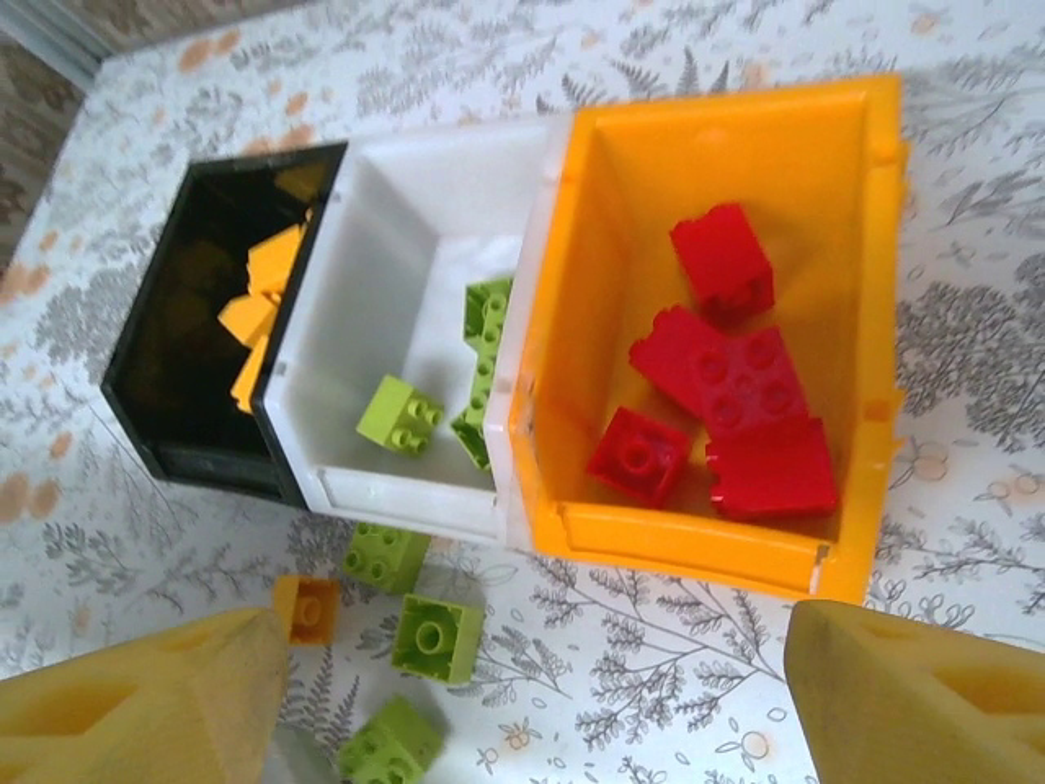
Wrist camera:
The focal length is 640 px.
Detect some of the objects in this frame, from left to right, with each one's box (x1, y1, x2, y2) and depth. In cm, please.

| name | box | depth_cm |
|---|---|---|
| orange toy brick | [219, 294, 278, 348] | 37.0 |
| orange toy brick | [230, 335, 268, 413] | 35.3 |
| orange toy brick | [248, 225, 304, 294] | 38.0 |
| white plastic bin | [265, 116, 571, 547] | 35.0 |
| orange toy brick | [273, 575, 340, 645] | 31.0 |
| green toy brick | [338, 696, 442, 784] | 25.8 |
| green toy brick | [343, 523, 431, 595] | 29.9 |
| green toy brick | [356, 376, 444, 454] | 30.6 |
| green toy brick | [392, 595, 485, 684] | 28.3 |
| green toy brick | [451, 412, 490, 470] | 29.8 |
| green toy brick | [462, 356, 495, 431] | 29.0 |
| green toy brick | [464, 278, 513, 351] | 31.7 |
| orange plastic bin | [509, 75, 906, 603] | 25.2 |
| red toy brick | [588, 407, 692, 508] | 26.3 |
| red toy brick | [629, 305, 728, 416] | 26.1 |
| red toy brick | [669, 204, 774, 323] | 26.4 |
| red toy brick | [687, 327, 808, 441] | 21.0 |
| red toy brick | [705, 418, 838, 521] | 23.0 |

